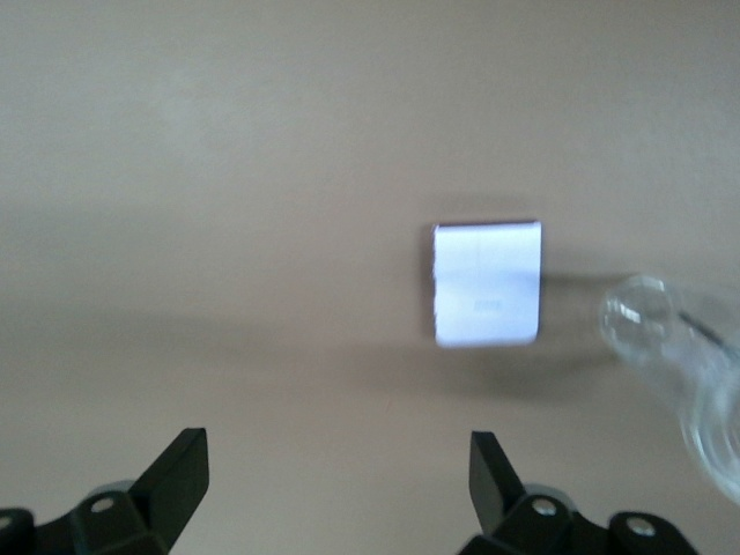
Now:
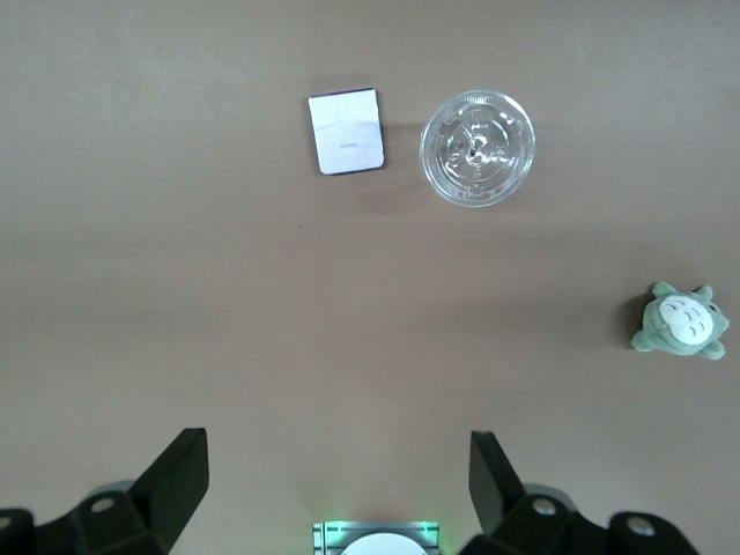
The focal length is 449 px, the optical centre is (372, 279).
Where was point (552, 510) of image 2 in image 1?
on the gripper
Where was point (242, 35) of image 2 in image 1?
[341, 123]
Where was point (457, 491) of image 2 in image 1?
out of view
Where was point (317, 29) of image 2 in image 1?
[460, 124]
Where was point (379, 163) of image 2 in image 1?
[531, 334]
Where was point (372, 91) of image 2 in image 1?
[537, 227]
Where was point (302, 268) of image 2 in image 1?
[384, 466]
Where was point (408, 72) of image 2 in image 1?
[593, 200]
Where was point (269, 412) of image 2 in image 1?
out of view
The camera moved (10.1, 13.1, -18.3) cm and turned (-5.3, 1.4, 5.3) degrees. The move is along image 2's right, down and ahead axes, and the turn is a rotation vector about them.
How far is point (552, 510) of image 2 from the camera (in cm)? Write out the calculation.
Same point in image 1: it moves with the camera, so can't triangulate
Estimated depth ≈ 10.2 cm
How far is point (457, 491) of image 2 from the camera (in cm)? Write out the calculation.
Same point in image 1: out of view, so can't triangulate
Estimated depth ≈ 66.9 cm
